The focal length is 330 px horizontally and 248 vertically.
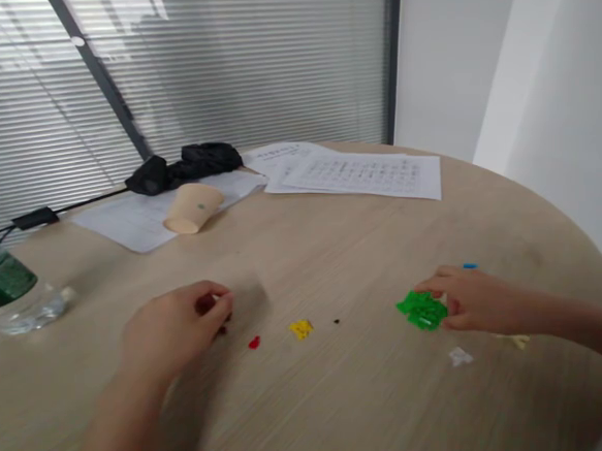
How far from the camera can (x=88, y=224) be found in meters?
0.597

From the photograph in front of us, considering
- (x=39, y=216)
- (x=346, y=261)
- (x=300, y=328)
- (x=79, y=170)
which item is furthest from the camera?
(x=79, y=170)

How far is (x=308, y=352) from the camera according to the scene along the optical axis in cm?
34.8

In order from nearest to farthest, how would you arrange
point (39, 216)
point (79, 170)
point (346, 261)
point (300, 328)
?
point (300, 328), point (346, 261), point (39, 216), point (79, 170)

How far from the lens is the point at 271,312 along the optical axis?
397 mm

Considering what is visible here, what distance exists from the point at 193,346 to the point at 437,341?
22.6 cm

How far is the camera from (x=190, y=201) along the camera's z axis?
540 millimetres

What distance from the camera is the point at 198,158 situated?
0.675 meters

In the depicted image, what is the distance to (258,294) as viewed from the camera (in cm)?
42.4

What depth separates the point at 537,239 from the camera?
43.8 cm

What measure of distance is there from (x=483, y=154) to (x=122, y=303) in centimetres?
117.4

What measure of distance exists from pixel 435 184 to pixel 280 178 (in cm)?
30.5

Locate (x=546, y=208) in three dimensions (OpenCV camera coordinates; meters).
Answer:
(0.397, -0.034, 0.491)

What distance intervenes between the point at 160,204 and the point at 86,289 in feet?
0.804

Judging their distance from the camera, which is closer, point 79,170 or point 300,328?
point 300,328

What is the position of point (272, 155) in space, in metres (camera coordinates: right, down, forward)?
(-0.067, -0.226, 0.791)

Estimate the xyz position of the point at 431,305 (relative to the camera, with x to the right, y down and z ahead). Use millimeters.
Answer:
(143, 115, 362)

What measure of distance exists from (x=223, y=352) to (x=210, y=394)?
4.5 centimetres

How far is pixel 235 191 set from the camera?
25.16 inches

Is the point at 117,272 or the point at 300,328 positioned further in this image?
the point at 117,272

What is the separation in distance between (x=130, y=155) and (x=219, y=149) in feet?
2.786

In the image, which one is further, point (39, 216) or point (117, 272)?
point (39, 216)

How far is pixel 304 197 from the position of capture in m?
0.601
